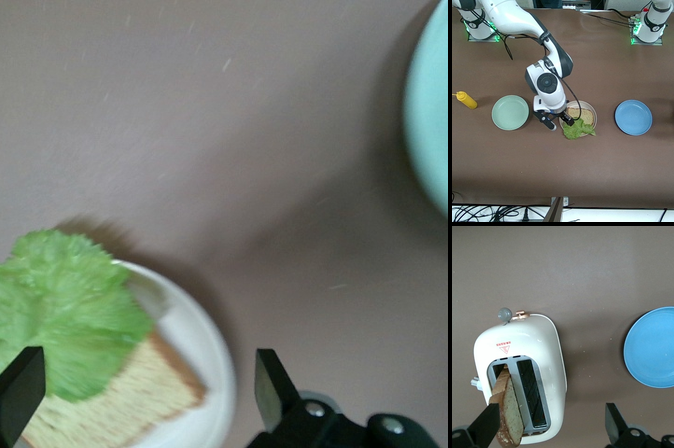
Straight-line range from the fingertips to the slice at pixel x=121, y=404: 14.3 centimetres.
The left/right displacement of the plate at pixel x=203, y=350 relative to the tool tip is 3.1 centimetres right.
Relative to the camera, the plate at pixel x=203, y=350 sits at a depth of 27.0 centimetres.
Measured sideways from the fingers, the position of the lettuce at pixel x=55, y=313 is 7.5 centimetres left.
